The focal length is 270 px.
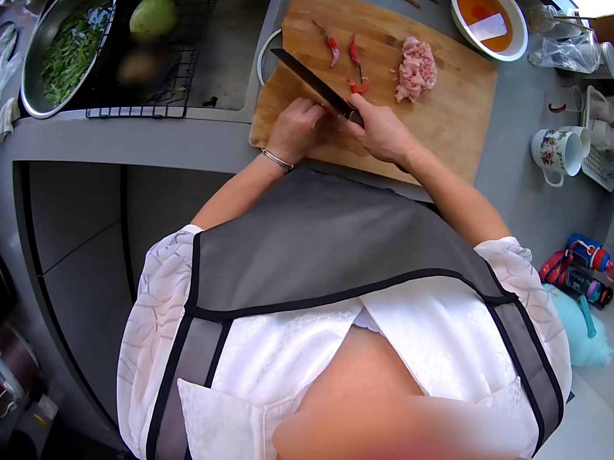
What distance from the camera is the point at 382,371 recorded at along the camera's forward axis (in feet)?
0.508

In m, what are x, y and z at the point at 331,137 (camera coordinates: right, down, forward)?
(0.040, -0.156, 0.435)

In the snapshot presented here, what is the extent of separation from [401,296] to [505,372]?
103 mm

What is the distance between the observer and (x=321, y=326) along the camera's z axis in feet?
0.524

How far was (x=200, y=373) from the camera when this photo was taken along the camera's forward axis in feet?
0.488

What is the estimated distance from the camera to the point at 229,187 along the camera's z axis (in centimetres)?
35.5

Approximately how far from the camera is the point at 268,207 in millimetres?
246

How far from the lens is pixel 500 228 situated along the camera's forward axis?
0.914 feet

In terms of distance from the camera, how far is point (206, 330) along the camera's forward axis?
0.548 feet

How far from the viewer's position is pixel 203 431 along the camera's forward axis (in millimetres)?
116

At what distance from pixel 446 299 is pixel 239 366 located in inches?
6.01

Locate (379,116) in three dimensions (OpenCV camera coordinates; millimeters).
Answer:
(93, -150, 324)

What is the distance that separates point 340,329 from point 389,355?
0.042m

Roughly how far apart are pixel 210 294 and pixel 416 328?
0.150 m

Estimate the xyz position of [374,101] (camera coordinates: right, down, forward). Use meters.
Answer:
(0.111, -0.222, 0.415)

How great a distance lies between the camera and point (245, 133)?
42.3 cm

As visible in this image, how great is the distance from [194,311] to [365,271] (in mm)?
122

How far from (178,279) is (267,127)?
289 millimetres
